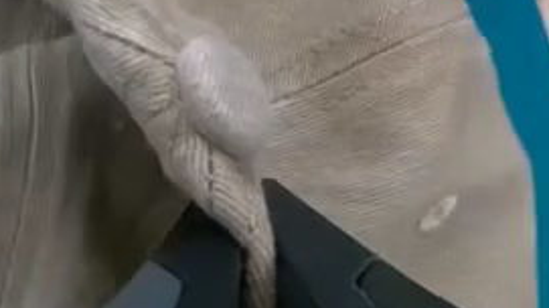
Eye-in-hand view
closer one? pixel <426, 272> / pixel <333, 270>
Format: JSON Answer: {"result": "pixel <333, 270>"}
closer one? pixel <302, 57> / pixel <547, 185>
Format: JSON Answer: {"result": "pixel <302, 57>"}
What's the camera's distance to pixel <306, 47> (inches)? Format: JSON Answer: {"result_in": 4.8}
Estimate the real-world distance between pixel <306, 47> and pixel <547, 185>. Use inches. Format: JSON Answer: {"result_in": 5.7}
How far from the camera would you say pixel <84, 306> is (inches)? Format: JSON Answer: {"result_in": 5.0}
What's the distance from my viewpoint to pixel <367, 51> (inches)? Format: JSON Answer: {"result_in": 4.9}
